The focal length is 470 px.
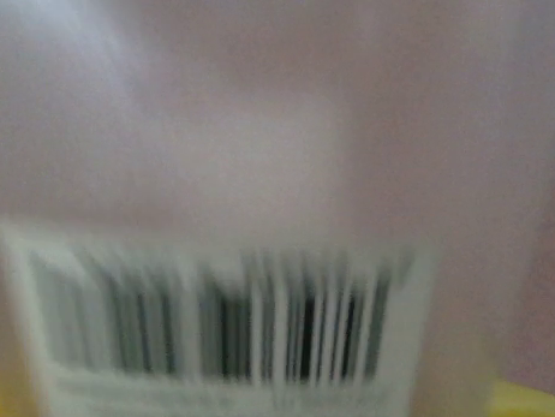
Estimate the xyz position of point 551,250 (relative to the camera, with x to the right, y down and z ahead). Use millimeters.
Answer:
(99, 15, 178)

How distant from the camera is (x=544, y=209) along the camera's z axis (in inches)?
6.90

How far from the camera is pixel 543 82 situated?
15.7 cm

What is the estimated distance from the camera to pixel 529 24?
0.496 feet

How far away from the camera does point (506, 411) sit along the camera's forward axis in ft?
0.243

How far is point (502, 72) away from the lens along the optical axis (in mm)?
154

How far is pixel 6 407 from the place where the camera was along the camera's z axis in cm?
6.6

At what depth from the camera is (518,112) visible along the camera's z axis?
6.29 inches

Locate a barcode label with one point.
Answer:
(226, 279)

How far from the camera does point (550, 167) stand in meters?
0.169

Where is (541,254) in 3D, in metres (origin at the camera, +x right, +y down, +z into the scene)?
(0.095, 0.017, 0.179)
